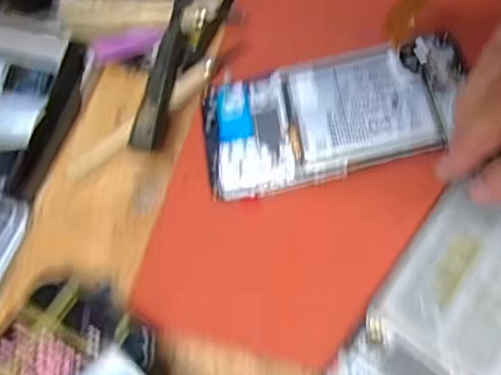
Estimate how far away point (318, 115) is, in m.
0.311
